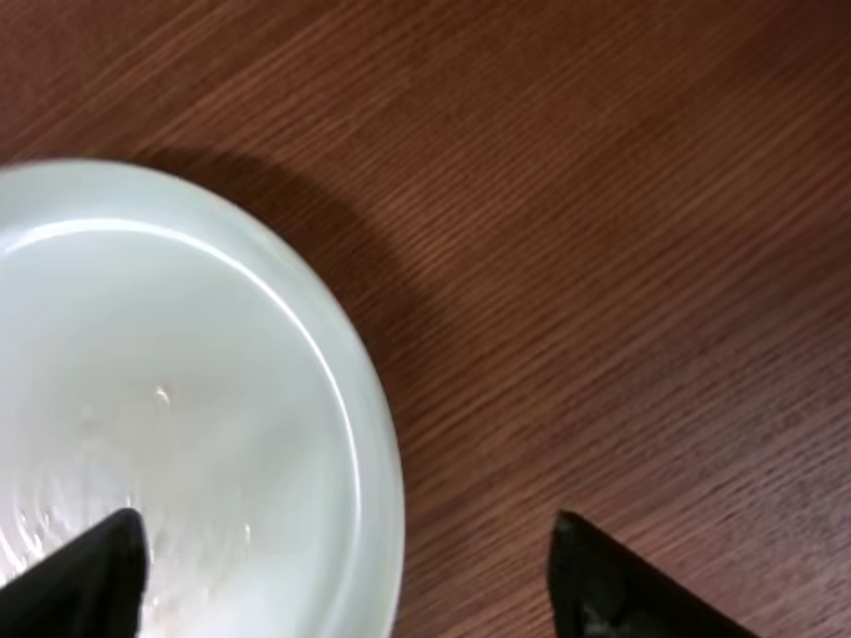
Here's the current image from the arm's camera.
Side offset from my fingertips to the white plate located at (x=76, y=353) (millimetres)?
82 mm left
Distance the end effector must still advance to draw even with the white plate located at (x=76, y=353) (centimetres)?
8.4 cm
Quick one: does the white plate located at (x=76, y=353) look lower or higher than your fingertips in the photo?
higher
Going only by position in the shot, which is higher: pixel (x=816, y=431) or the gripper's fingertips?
pixel (x=816, y=431)
